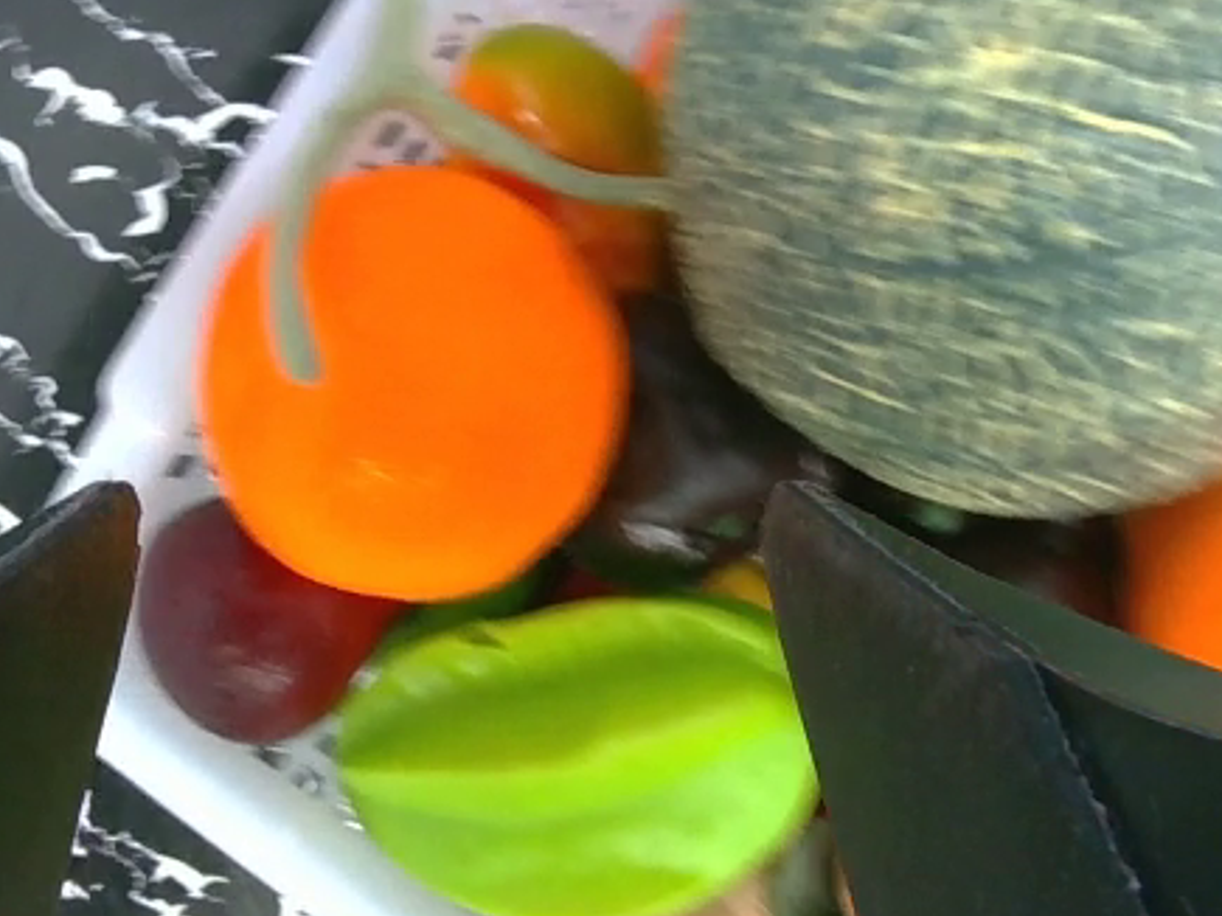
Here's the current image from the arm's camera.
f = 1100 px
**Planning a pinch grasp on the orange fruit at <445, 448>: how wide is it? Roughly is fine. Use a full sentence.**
Side to side, the width of the orange fruit at <445, 448> is about 7 centimeters.

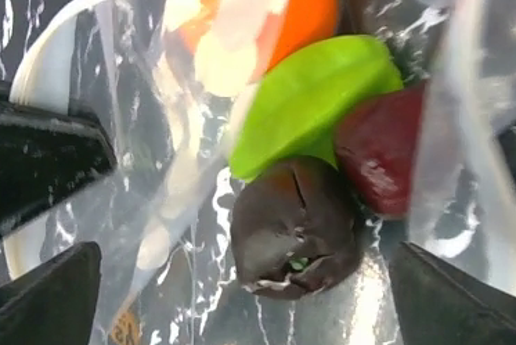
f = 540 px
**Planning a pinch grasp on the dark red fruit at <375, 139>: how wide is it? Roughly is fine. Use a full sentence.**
Side to side, the width of the dark red fruit at <375, 139> is about 3 centimeters.

